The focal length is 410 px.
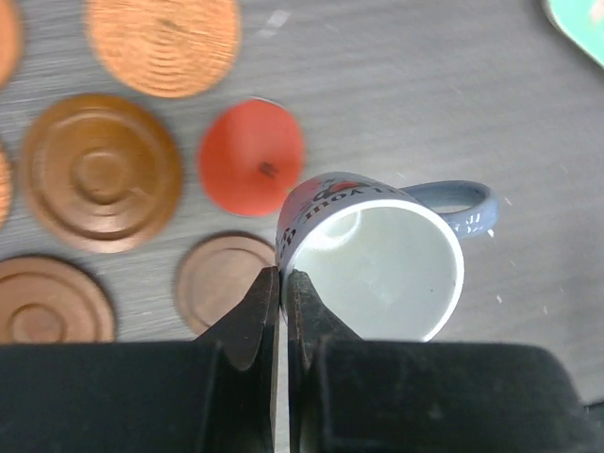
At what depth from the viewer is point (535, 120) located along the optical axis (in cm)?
33.7

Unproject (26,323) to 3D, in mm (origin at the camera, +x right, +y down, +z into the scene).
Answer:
(-202, 71, 289)

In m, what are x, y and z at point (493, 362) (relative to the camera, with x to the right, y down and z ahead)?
(0.016, 0.011, 0.033)

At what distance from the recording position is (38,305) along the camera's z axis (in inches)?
11.30

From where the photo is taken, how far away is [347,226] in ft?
0.653

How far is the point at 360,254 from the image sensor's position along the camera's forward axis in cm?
19.0

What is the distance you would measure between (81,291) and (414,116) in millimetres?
282

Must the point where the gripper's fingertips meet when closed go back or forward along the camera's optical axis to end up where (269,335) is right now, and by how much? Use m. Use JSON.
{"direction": "back", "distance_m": 0.063}

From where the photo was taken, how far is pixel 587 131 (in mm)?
347

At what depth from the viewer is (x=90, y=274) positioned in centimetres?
29.7

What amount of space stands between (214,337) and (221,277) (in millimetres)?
230

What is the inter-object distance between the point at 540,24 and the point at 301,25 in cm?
19.0

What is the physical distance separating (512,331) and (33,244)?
401 millimetres

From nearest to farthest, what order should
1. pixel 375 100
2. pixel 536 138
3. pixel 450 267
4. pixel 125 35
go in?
pixel 450 267, pixel 125 35, pixel 375 100, pixel 536 138

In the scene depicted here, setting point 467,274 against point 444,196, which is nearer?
point 444,196

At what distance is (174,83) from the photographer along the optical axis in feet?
0.918

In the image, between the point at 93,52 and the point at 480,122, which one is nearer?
the point at 93,52

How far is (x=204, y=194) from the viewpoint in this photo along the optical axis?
0.301 metres

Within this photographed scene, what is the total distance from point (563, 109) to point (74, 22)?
377 mm

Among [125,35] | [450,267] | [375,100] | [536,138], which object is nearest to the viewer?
[450,267]

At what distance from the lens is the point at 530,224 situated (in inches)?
13.93

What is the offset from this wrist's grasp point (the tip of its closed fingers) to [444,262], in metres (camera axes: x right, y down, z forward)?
(0.061, -0.005, 0.005)

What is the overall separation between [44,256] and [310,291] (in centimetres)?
25.0

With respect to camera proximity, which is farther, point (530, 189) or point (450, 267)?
point (530, 189)

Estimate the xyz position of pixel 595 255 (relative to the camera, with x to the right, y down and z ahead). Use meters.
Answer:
(0.263, 0.026, 0.371)

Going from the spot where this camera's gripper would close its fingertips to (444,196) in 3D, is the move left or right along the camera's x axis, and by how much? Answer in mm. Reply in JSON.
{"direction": "right", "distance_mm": 66}

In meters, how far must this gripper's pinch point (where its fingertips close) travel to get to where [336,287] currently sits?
0.042
